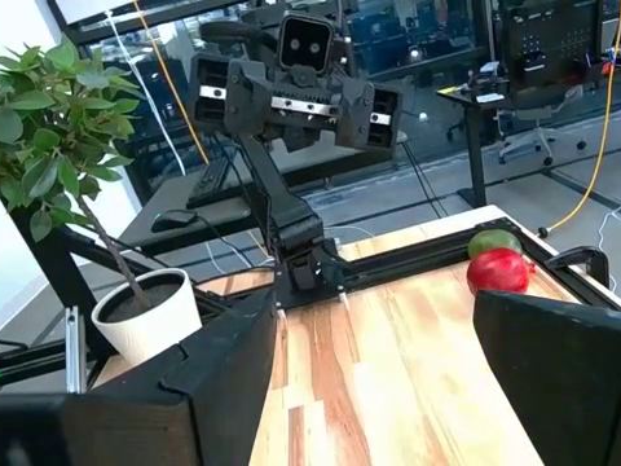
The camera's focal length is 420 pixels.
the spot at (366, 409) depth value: 48 centimetres.
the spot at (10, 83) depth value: 40 centimetres.
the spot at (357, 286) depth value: 71 centimetres.
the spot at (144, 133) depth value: 364 centimetres.
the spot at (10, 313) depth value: 311 centimetres.
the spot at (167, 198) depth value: 131 centimetres.
